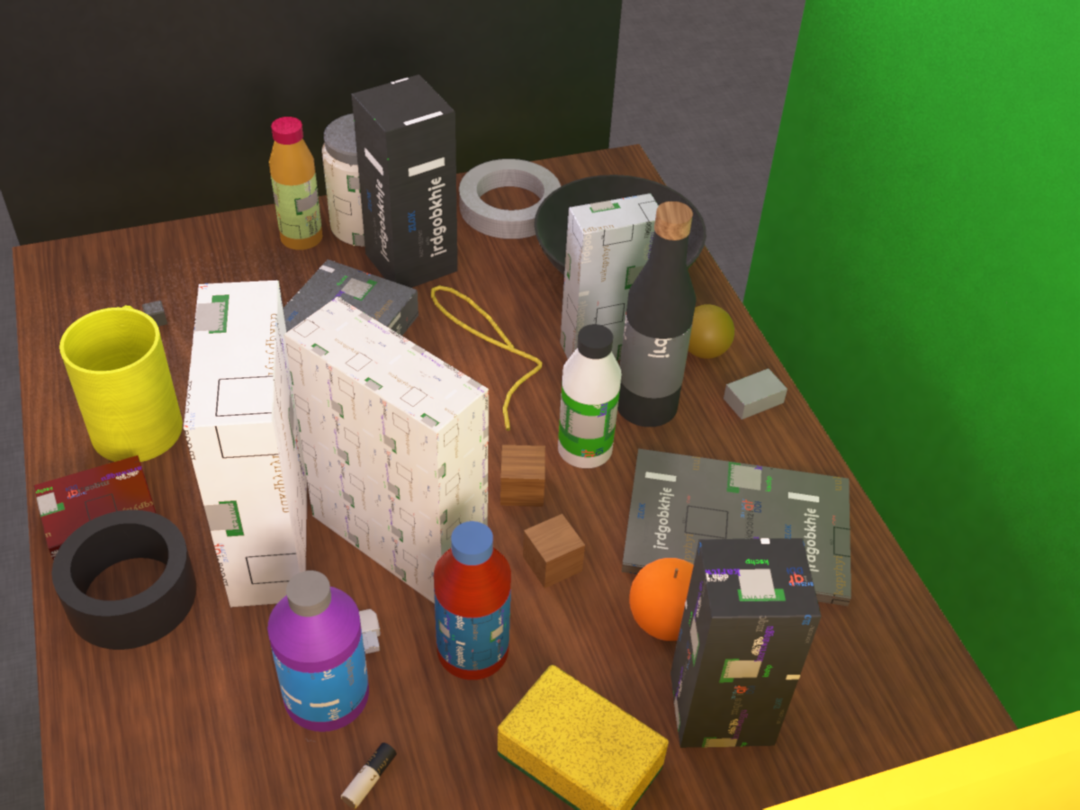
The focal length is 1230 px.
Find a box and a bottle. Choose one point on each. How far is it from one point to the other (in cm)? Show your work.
Box: pixel (90, 498), depth ~ 104.9 cm
Bottle: pixel (658, 324), depth ~ 106.8 cm
Gap across the image ~ 50.9 cm
Depth gap = 106.8 - 104.9 = 1.9 cm
Total distance = sqrt(gap across the image**2 + depth gap**2) = sqrt(50.9**2 + 1.9**2) = 50.9 cm
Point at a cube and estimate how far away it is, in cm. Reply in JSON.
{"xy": [156, 312], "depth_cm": 122.1}
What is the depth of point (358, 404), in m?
0.905
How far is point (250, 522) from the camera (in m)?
0.933
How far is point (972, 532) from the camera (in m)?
1.320
